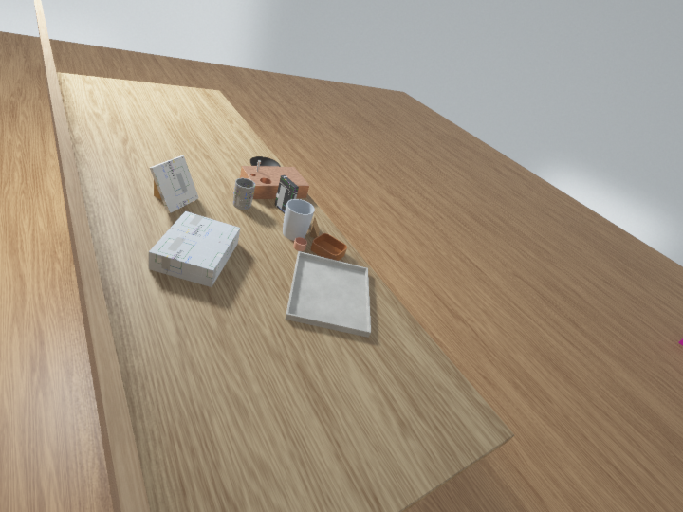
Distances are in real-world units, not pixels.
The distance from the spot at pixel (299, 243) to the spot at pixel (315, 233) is 2.7 inches.
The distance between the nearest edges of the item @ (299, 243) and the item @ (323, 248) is 0.6 inches.
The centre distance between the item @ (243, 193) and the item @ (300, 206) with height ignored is 7.6 inches.
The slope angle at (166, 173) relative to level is 61°.
